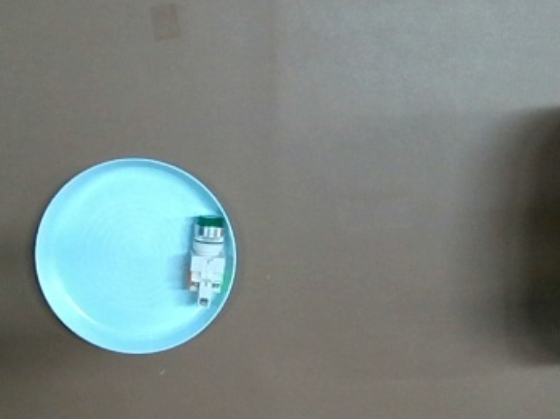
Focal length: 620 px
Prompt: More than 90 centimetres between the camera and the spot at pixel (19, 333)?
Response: No

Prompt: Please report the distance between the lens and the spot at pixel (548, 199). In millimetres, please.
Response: 622 millimetres

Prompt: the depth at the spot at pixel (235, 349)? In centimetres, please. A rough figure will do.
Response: 60 centimetres

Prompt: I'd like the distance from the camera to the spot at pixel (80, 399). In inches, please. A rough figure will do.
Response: 23 inches

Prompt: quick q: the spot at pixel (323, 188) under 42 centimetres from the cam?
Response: No

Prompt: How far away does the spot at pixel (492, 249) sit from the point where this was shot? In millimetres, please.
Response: 622 millimetres

